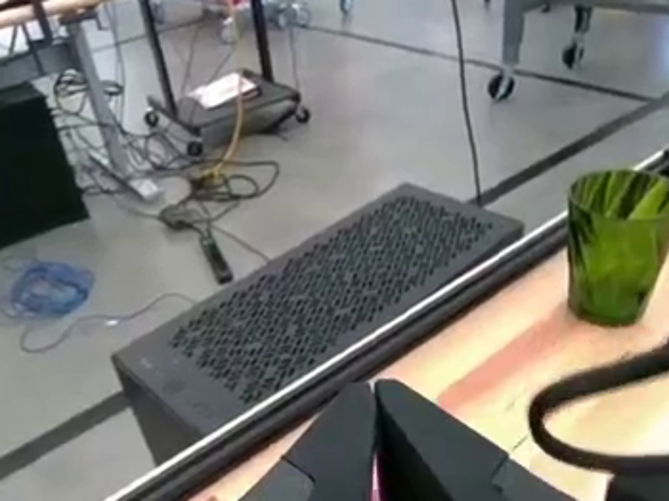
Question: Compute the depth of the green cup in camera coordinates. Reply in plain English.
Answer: Looks like 53.5 cm.

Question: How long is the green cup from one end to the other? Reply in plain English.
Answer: Estimated 13.2 cm.

